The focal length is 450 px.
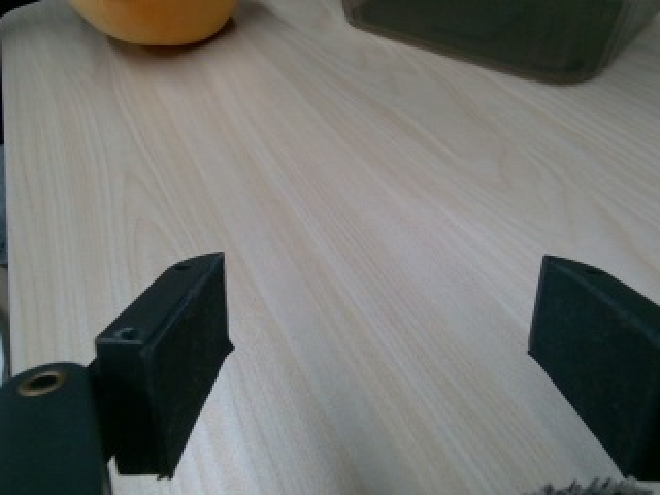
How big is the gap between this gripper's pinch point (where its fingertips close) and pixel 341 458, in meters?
0.074

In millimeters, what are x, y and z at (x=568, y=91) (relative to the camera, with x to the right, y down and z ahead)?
(138, -91, 257)

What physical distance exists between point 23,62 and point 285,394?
39.0 centimetres

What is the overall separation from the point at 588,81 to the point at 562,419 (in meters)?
0.208

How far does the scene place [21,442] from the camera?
0.051 metres

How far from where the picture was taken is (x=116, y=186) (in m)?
0.258

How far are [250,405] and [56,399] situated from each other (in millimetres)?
113

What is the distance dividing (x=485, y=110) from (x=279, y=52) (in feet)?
0.537

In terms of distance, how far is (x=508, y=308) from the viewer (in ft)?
0.574

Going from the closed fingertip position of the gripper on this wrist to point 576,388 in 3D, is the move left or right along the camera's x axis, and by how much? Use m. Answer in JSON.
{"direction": "right", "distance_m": 0.037}

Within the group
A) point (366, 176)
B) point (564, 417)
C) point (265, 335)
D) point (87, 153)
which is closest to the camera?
point (564, 417)

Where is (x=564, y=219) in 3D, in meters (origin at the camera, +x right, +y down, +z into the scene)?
(0.105, -0.012, 0.198)

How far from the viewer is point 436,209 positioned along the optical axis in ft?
0.700

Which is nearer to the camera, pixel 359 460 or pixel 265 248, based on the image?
pixel 359 460

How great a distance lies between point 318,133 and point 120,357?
21.8cm

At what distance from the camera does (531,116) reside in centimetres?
24.7

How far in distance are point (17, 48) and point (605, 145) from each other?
0.478 m

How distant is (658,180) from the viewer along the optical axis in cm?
20.6

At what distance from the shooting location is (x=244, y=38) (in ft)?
1.177

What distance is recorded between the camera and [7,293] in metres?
0.318

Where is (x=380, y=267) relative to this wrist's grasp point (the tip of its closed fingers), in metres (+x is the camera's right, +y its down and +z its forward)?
(0.012, 0.002, 0.084)

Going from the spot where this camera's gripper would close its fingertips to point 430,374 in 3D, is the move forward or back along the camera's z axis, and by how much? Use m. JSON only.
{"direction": "forward", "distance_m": 0.051}

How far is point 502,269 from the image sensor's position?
0.613 feet

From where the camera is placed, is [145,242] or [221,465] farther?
[145,242]

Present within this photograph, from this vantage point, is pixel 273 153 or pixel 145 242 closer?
pixel 145 242

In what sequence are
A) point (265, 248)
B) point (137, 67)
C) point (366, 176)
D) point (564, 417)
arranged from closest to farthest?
1. point (564, 417)
2. point (265, 248)
3. point (366, 176)
4. point (137, 67)

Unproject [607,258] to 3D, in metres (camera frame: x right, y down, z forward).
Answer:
(0.115, 0.005, 0.183)
